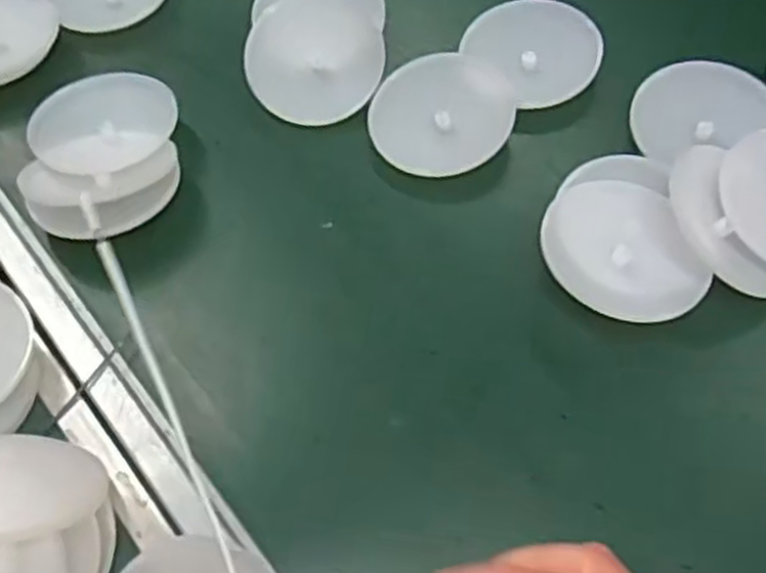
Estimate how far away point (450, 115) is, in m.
0.631
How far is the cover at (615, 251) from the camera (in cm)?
53.9
